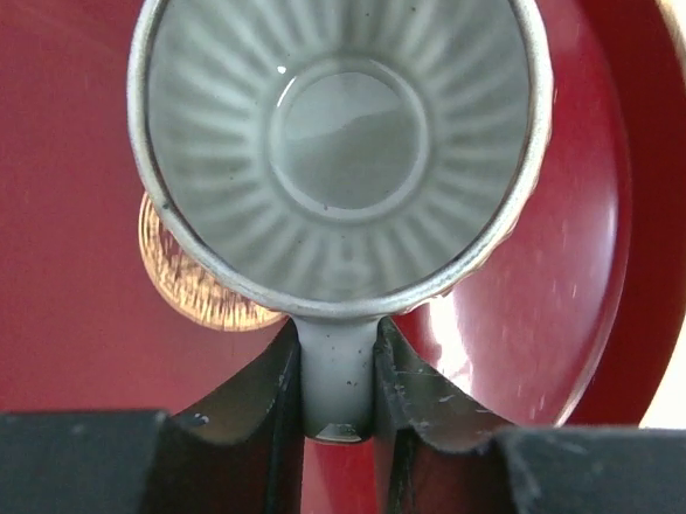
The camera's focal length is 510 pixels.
distance from camera to point [616, 306]? Use a full sentence. The depth of point [616, 306] is 6.8 in.
What's the range from the camera to the tan coaster at [193, 294]? Use a full sentence. Along the camera's viewing axis, the tan coaster at [193, 294] is 7.4 in out.
How far from the camera would you say point [158, 272] is? Use a full sentence. Measured from the camera, point [158, 272] is 7.4 in away.
Which of point [136, 312] or point [300, 217] is the shorter distance from the camera? Use a full sentence. Out of point [136, 312] and point [300, 217], closest to the camera is point [300, 217].
farther from camera: the ribbed grey cup at [338, 131] than point [103, 340]? True or false? false
depth of point [382, 228]
Use a full sentence. Point [382, 228] appears at a camera distance of 5.3 in.
Let me know the depth of point [444, 82]. Use a full sentence. Point [444, 82] appears at a camera distance of 5.0 in.
